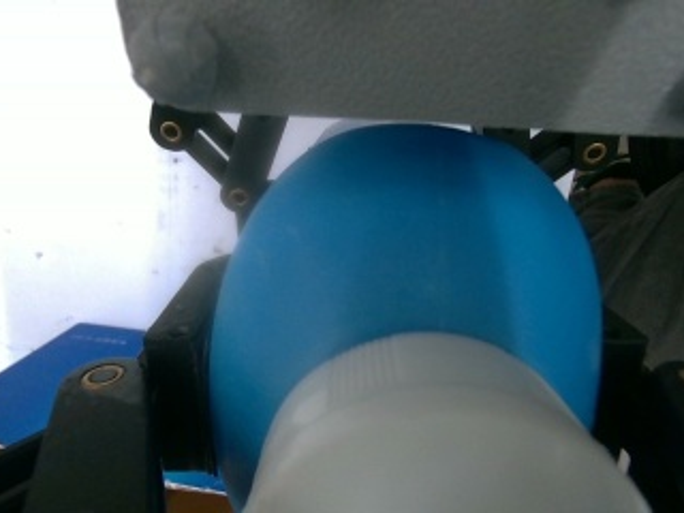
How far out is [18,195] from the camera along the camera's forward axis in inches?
14.50

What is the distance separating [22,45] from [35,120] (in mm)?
54

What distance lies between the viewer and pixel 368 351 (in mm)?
63

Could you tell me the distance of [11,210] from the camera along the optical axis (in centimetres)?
37.2

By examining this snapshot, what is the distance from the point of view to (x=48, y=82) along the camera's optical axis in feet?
1.118

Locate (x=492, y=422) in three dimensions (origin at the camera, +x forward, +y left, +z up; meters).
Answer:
(0.048, -0.016, -0.017)

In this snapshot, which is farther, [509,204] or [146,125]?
[146,125]

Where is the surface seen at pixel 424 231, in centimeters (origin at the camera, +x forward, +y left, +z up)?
(6.9, -1.2, 0.4)

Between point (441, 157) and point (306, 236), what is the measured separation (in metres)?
0.025

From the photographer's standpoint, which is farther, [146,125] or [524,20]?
[146,125]

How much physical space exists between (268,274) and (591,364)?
0.176 feet

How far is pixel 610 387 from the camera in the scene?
0.081 meters

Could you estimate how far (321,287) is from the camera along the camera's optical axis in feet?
0.225

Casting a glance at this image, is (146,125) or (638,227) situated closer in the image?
(146,125)

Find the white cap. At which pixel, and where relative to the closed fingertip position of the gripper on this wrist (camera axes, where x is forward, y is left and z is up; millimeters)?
(437,439), offset (-67, -4, -11)

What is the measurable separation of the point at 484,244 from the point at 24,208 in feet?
1.364

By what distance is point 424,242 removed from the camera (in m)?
0.069

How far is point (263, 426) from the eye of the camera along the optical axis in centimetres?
7.0
